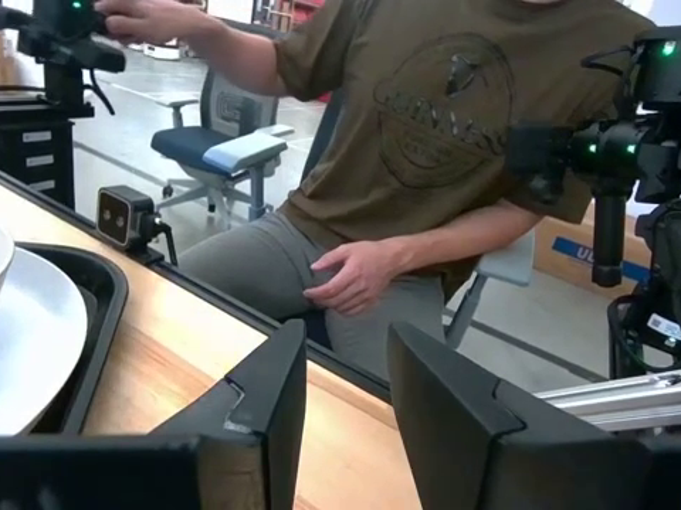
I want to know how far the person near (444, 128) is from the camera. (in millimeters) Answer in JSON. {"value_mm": 588}
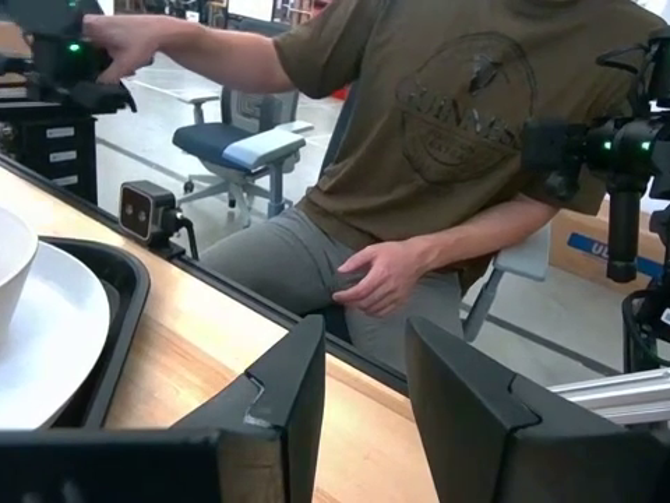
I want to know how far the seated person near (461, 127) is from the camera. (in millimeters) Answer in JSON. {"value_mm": 574}
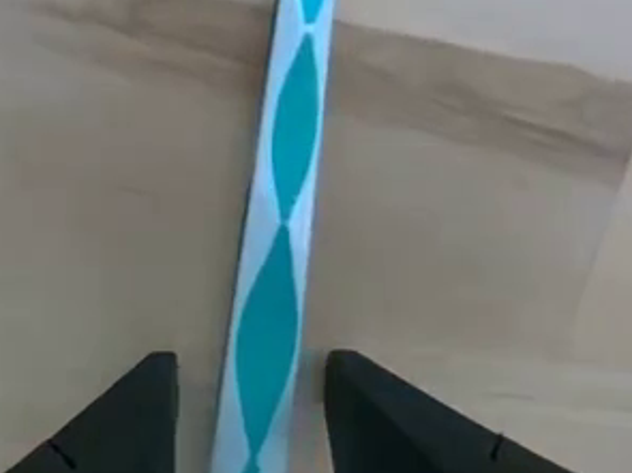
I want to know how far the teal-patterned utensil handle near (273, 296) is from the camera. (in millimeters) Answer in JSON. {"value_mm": 94}
